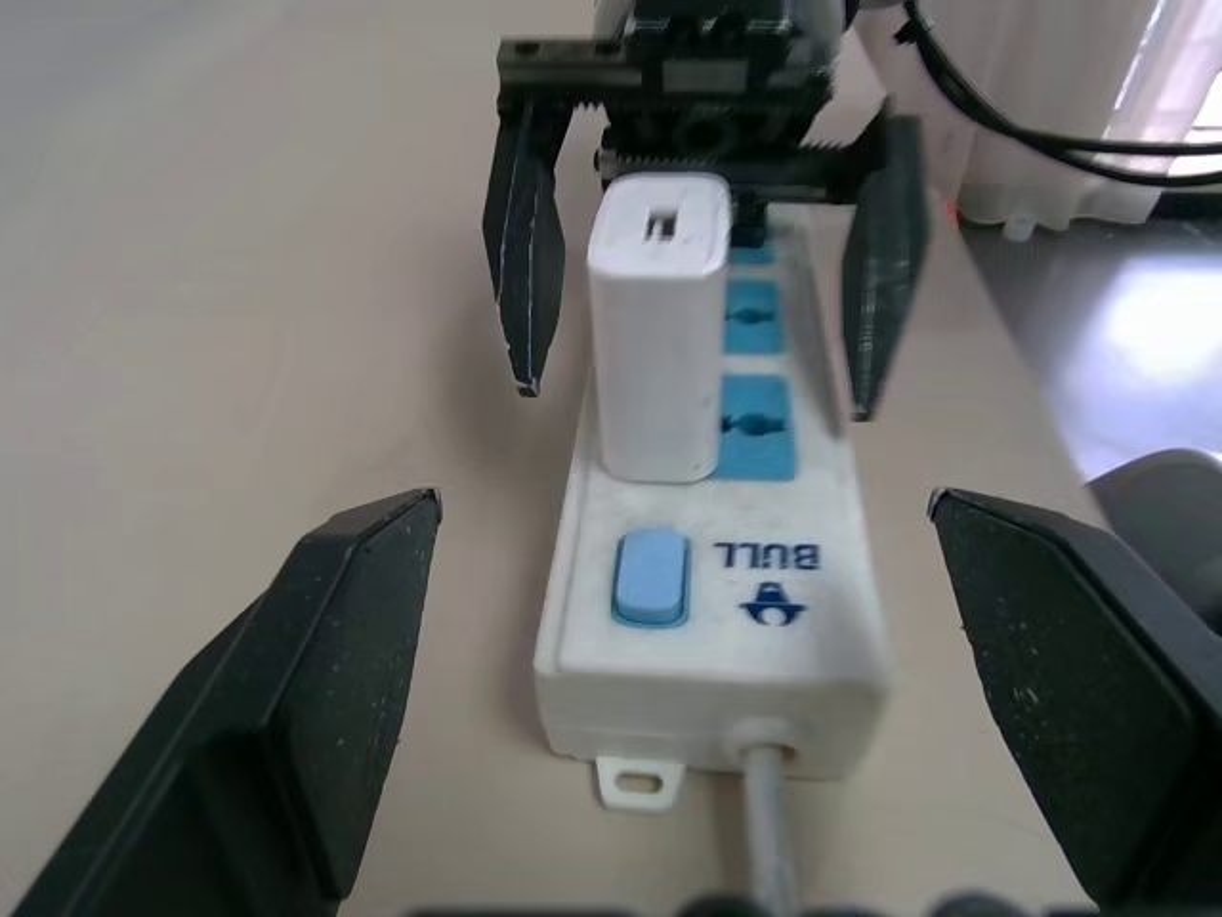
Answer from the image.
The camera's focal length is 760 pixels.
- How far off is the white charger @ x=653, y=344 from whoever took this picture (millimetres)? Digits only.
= 119
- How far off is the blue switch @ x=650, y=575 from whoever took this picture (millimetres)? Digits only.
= 124
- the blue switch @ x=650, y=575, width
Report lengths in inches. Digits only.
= 0.5
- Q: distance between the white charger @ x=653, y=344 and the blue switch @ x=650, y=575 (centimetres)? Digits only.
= 3.8
